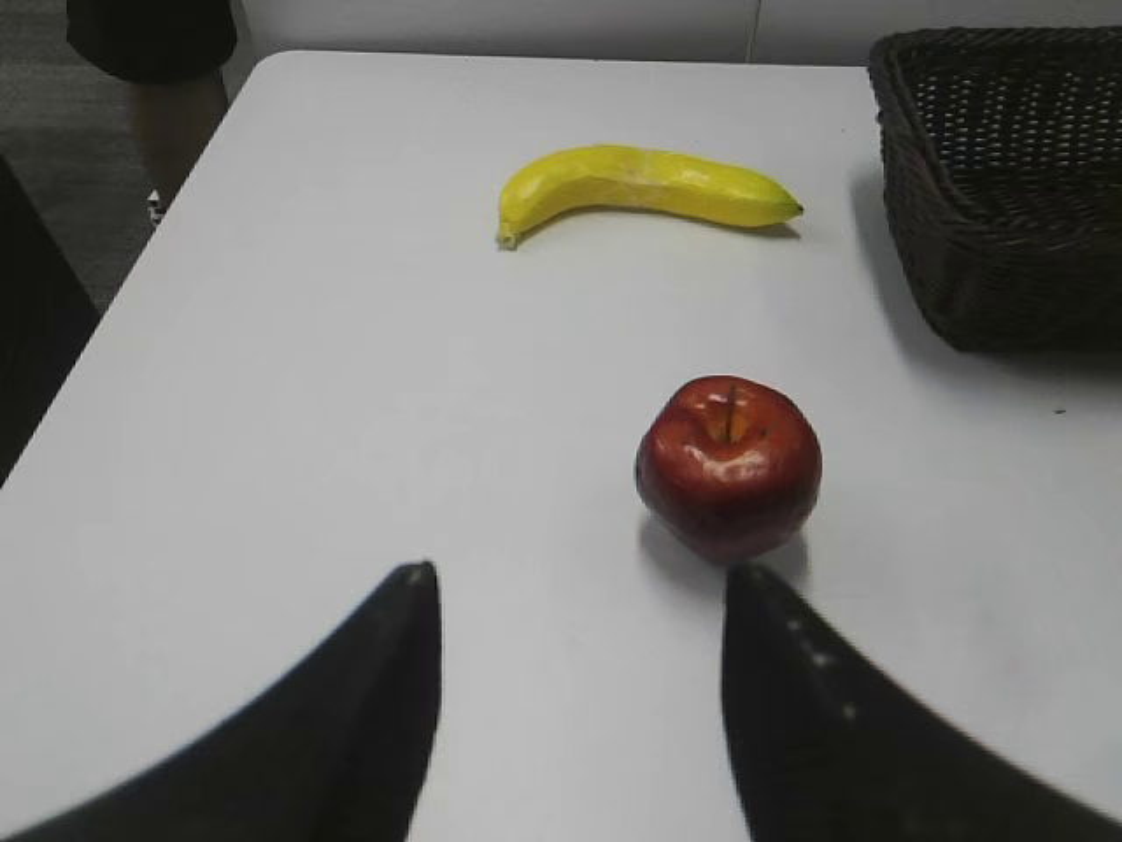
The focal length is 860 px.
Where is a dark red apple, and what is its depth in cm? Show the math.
Pixel: (726, 462)
Endpoints: (667, 401), (796, 530)
Span in pixels = √((796 − 667)² + (530 − 401)²) = 182 px
True span ≈ 7.0 cm
Depth = focal length × true span ÷ span in pixels = 860 × 7.0 ÷ 182 = 33.1 cm
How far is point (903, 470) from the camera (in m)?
0.398
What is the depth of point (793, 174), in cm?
55.0
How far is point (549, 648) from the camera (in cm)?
34.7
